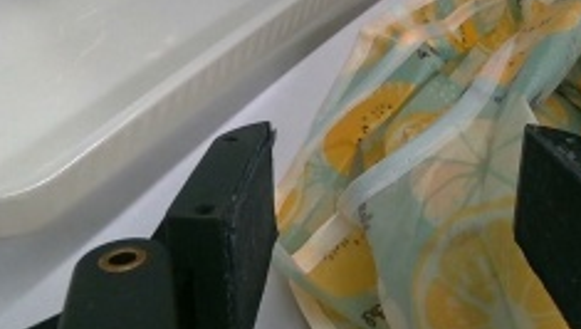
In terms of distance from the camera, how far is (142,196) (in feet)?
0.62

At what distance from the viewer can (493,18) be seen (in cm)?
26.3

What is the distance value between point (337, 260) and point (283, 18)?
10.2 cm

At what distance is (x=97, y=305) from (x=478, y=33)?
9.58 inches

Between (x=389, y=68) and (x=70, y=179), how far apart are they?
0.378 feet

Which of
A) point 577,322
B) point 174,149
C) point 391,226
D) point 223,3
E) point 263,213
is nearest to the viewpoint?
point 577,322

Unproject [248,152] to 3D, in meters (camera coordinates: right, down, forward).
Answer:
(-0.007, -0.002, 0.094)

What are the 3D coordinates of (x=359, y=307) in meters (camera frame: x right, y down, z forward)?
(0.022, 0.044, 0.164)

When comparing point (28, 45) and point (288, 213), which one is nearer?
point (288, 213)

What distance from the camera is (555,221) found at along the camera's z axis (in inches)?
3.11

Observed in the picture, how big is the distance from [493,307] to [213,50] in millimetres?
121

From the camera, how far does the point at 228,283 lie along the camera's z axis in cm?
7.7

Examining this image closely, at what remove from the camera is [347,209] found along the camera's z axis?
0.507ft

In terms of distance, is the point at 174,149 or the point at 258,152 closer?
the point at 258,152

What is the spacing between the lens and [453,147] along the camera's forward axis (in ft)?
0.47

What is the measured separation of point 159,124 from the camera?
18.9cm

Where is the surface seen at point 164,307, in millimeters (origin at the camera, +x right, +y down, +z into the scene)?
(-14, 17, 65)

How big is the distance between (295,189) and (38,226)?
0.08 metres

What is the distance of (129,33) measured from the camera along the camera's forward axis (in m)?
0.22

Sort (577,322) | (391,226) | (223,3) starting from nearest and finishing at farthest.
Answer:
(577,322) < (391,226) < (223,3)

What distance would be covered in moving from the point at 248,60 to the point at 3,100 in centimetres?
8.6

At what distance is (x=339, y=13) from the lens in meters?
0.27

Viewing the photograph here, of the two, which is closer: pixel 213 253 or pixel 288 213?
pixel 213 253
